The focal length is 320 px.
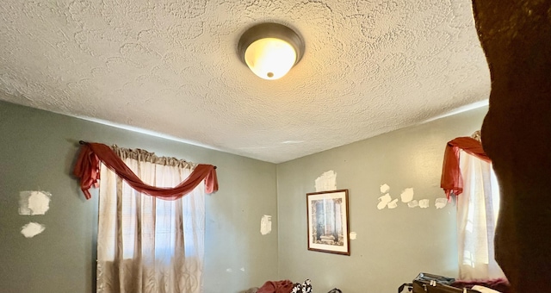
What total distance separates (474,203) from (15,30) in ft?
9.42

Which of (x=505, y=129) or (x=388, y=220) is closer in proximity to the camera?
(x=505, y=129)

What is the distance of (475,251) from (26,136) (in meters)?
3.28

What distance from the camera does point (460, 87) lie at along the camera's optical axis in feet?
6.82

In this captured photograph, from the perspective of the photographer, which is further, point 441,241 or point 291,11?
point 441,241

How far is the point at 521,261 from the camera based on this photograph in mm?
357

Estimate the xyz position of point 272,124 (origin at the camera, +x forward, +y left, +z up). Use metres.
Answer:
(2.75, 0.03, 0.19)

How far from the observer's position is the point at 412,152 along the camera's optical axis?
282cm

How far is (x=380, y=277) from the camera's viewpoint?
9.59ft

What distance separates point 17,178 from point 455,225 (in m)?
3.17

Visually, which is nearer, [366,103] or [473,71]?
[473,71]

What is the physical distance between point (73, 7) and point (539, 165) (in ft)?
4.98

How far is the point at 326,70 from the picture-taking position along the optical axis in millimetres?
1817

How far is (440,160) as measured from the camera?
2602 millimetres

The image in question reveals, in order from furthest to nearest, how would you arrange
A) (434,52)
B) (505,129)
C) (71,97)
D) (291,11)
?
(71,97), (434,52), (291,11), (505,129)

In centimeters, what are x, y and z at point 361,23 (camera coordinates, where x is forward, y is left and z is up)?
(140, -37, 53)

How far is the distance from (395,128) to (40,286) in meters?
3.01

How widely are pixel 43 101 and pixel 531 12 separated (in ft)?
8.73

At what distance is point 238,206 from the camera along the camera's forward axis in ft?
12.2

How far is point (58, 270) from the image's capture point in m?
2.34

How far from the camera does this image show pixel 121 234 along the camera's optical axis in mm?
2592

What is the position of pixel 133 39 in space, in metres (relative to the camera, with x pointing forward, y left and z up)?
(1.49, 0.65, 0.49)

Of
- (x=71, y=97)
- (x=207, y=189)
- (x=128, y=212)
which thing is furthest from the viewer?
(x=207, y=189)
